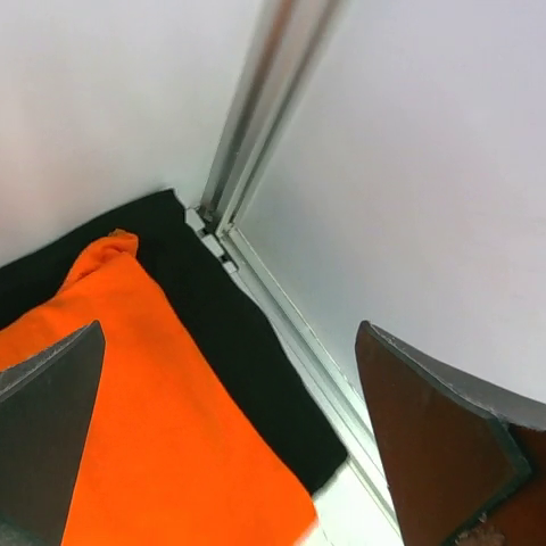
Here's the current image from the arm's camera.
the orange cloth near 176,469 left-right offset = 3 cm left.
